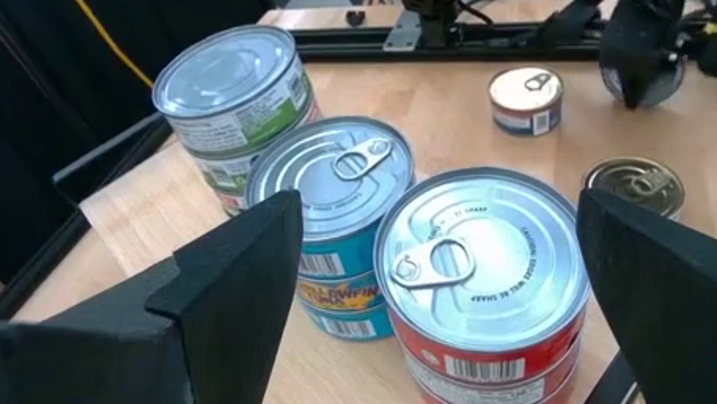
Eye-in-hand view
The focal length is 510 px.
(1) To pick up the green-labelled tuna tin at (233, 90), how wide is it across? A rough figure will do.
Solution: 79 mm
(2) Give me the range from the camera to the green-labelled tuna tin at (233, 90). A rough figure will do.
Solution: 274 mm
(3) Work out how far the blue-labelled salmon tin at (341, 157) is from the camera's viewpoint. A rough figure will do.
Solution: 266 mm
